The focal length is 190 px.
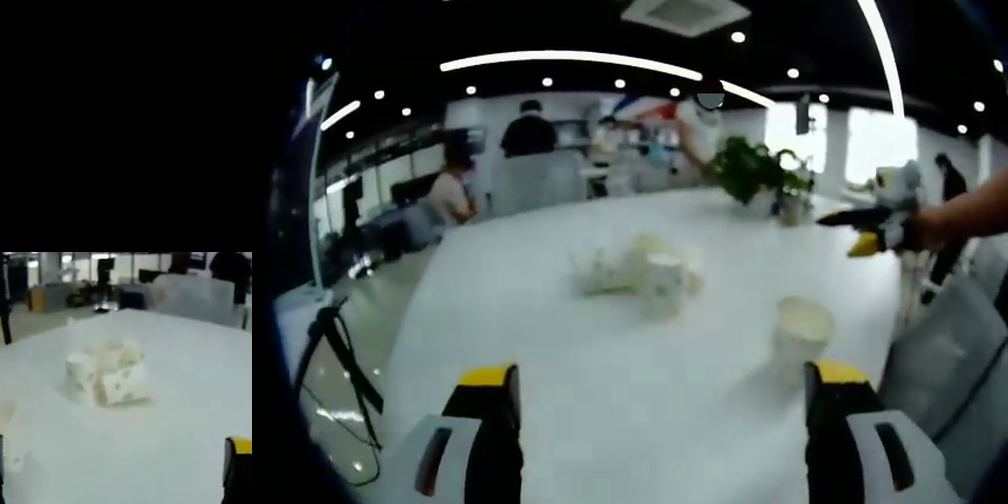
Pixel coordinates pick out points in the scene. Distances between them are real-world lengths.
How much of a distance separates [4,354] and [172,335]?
626 millimetres

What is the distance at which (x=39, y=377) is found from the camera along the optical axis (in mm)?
428

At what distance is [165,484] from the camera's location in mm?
213

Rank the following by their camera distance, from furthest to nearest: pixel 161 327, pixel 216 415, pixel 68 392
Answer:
pixel 161 327
pixel 68 392
pixel 216 415

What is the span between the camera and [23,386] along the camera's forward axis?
1.274 ft

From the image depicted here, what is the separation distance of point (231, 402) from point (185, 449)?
172 mm

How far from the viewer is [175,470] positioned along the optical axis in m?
0.231

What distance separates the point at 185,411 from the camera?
34.1 cm

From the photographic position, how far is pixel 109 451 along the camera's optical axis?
261mm

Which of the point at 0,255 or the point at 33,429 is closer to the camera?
the point at 33,429

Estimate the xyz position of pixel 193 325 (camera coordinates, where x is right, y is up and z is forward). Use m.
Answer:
(0.347, 0.256, 0.904)

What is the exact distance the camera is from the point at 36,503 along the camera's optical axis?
17.3cm

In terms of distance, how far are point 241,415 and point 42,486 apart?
35.2cm

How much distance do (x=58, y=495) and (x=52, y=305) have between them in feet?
17.676

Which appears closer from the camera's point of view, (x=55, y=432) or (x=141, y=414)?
(x=55, y=432)

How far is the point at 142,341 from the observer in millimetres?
663

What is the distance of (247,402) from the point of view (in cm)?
35.6

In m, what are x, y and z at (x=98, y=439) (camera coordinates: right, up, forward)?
(-0.041, -0.094, 0.279)

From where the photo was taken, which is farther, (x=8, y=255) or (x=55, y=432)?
(x=8, y=255)

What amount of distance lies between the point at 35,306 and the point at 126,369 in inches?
211.01

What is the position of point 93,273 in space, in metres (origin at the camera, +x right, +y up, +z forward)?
(-0.932, 3.079, 4.992)

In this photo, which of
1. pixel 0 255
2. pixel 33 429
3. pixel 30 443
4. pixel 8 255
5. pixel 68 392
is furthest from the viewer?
pixel 8 255

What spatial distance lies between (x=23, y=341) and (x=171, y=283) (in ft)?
2.956
